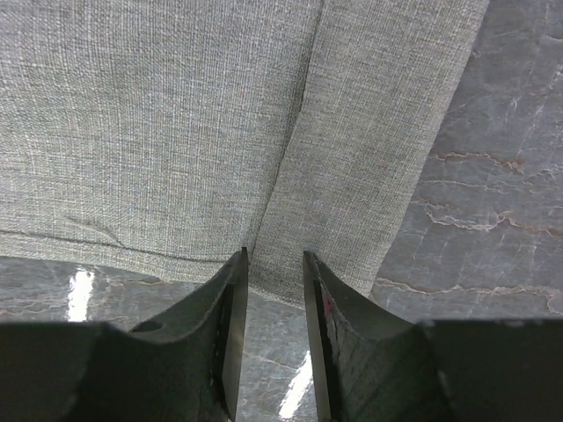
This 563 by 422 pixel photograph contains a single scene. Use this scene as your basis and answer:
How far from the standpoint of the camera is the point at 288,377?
0.20 meters

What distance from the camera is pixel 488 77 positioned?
134 millimetres

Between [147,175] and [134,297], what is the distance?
0.06 metres

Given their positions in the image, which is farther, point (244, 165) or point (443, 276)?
point (443, 276)

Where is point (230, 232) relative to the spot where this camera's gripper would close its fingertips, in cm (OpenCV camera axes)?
(-2.0, -1.2, 0.3)

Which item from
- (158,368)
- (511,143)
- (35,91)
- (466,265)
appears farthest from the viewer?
(466,265)

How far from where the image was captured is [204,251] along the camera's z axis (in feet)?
0.51

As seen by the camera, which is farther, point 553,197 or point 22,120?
point 553,197

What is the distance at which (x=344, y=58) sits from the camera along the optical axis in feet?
0.41

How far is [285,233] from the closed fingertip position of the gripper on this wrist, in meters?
0.01

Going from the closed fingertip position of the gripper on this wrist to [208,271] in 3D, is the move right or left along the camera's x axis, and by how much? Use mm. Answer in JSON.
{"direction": "left", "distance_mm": 31}

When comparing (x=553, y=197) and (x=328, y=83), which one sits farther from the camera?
(x=553, y=197)

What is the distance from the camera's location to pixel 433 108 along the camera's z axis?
13.6 centimetres

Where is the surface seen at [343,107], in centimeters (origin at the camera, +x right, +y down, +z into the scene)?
(2.5, -4.1, 13.5)

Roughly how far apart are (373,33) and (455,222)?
9.3 cm

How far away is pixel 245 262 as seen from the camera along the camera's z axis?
0.441 feet

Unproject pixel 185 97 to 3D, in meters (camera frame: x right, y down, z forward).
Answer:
(-0.035, -0.043, 0.127)

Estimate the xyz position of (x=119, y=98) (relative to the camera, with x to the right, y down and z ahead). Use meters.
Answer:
(-0.059, -0.042, 0.125)

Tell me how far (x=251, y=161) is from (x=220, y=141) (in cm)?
1.5

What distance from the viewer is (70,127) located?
0.13 meters

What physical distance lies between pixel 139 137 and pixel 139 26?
38 mm

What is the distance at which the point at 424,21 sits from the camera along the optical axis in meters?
0.12

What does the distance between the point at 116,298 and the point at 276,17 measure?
13.9 cm

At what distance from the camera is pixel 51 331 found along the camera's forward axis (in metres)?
0.03

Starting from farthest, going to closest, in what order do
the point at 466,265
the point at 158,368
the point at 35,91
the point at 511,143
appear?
the point at 466,265
the point at 511,143
the point at 35,91
the point at 158,368

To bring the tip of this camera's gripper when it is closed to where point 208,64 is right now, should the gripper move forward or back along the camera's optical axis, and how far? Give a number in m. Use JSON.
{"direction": "back", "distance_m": 0.026}

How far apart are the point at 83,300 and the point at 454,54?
19.0 centimetres
